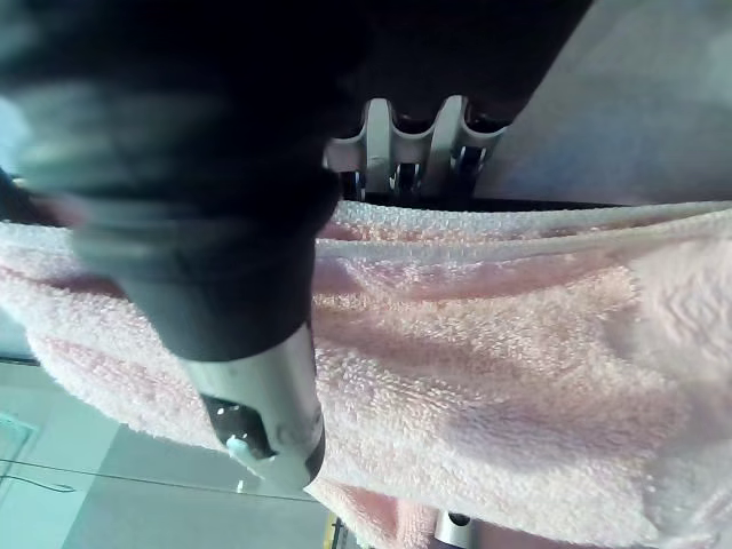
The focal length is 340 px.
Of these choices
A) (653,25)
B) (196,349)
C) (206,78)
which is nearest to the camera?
(206,78)

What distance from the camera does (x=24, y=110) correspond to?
0.04 m

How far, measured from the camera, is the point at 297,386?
7.6 cm

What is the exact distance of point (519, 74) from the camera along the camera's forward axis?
0.06m

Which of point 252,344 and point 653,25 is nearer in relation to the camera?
point 252,344

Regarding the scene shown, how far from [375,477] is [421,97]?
0.402ft

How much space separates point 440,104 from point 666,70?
9.2 centimetres

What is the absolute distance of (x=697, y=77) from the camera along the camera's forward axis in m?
0.11

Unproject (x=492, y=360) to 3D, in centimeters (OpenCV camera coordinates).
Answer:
(4.0, 2.2, 10.2)

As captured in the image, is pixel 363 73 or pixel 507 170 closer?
pixel 363 73

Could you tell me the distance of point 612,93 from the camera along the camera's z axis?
0.370 ft

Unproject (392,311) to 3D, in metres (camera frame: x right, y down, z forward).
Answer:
(0.011, 0.007, 0.105)

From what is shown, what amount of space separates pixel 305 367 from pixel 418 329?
41 mm

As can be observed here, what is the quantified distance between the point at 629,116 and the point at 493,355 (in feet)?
0.31

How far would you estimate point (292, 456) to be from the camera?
0.08 metres

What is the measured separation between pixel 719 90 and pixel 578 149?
4.9 centimetres

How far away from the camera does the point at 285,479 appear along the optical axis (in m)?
0.09

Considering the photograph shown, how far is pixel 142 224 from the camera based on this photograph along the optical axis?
44 millimetres

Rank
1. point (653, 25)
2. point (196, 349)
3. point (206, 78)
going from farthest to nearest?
point (653, 25) → point (196, 349) → point (206, 78)

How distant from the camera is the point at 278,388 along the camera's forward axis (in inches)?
2.87

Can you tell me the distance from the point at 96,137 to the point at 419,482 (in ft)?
0.43

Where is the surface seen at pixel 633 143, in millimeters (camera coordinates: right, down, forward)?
(96, -50, 119)

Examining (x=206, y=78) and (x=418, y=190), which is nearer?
(x=206, y=78)
